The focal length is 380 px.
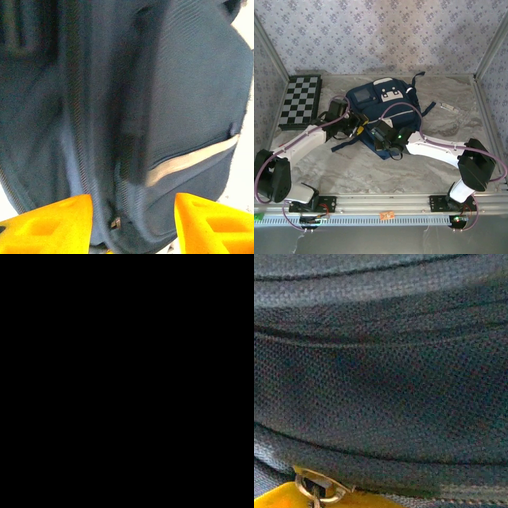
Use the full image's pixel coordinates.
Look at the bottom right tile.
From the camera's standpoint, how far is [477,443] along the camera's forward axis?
79 mm

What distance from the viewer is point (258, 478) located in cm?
9.8

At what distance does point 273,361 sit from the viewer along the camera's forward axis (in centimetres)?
8.3

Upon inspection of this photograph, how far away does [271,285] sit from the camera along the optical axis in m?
0.069

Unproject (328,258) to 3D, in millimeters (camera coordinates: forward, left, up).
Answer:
(69, 10, 23)

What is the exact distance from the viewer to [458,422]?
7.9 cm

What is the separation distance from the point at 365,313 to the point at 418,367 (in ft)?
0.051

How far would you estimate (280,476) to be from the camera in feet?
0.304

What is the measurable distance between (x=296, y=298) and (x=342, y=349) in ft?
0.056

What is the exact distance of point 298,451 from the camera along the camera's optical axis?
0.078m

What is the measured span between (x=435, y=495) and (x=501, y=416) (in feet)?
0.066

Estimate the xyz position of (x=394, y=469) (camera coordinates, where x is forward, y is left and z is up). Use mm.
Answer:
(77, -2, -17)

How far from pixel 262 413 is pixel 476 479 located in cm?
4.5

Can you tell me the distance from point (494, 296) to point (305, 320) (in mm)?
38

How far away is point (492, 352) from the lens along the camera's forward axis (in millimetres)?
80

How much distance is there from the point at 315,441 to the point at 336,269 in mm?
35

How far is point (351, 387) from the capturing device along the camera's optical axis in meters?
0.081

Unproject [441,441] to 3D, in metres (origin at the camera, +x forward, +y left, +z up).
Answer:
(0.079, -0.012, -0.012)
